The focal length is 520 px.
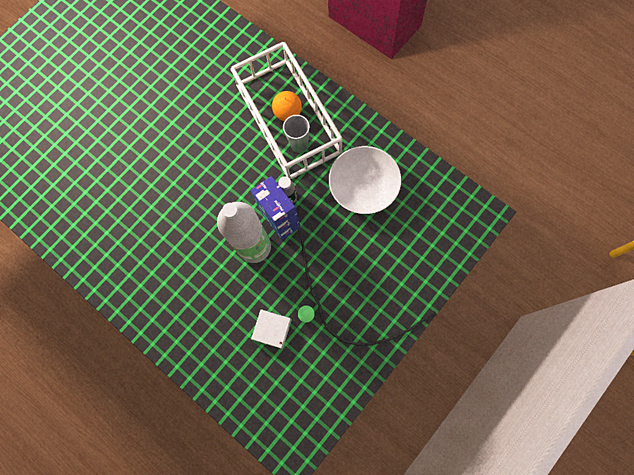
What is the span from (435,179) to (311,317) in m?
0.493

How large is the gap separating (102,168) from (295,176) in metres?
0.536

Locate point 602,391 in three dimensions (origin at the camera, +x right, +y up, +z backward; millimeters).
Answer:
(560, -302, -1023)

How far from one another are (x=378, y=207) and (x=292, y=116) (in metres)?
0.320

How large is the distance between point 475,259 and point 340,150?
449 millimetres

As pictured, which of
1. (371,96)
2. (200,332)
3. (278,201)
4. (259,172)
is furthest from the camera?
(371,96)

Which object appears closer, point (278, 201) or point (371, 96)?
point (278, 201)

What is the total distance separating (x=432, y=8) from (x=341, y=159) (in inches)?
55.97

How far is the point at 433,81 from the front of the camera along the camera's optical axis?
90.79 inches

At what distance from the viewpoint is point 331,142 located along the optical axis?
1324mm

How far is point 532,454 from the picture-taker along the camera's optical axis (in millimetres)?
1061

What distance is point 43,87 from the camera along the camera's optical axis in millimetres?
1509

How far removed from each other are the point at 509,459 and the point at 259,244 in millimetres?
733

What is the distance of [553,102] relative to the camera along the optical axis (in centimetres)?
225.4

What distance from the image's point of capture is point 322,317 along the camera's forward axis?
1.297 m

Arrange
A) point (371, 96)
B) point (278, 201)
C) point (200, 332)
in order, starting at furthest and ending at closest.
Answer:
point (371, 96), point (200, 332), point (278, 201)

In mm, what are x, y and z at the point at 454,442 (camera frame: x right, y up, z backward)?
(424, -635, -1612)

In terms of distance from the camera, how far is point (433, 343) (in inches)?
79.41

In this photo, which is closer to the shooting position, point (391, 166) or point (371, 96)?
point (391, 166)

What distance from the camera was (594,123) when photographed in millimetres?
2221

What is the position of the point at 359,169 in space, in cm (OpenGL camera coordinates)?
(11.3, 18.3, -139.5)

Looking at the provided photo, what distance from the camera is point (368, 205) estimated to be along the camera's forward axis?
1.363 metres
